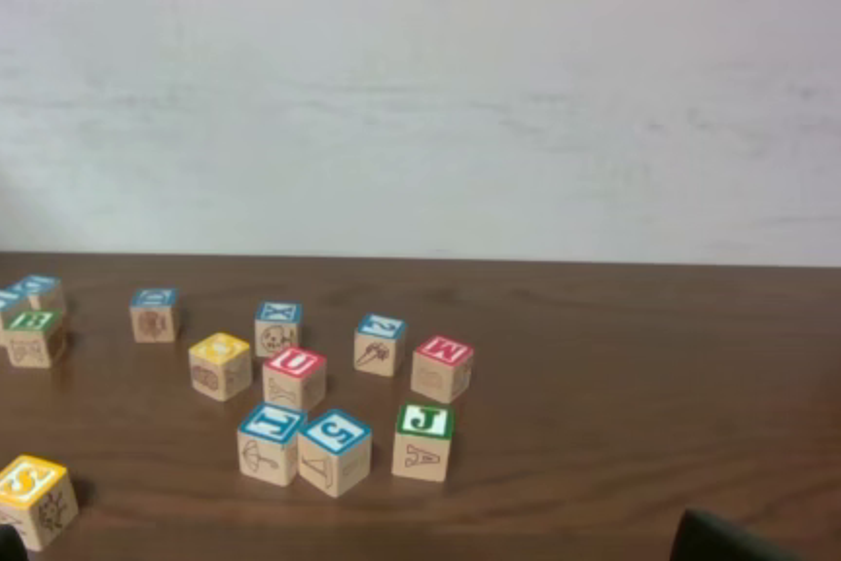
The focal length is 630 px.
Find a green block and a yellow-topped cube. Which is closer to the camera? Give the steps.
Green block: pixel (427, 421), depth ≈ 35.2 cm
Yellow-topped cube: pixel (28, 493), depth ≈ 30.2 cm
Depths: 30.2 < 35.2
Answer: yellow-topped cube
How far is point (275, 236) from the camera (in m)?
0.62
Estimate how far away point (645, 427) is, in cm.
40.1
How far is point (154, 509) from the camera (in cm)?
33.4
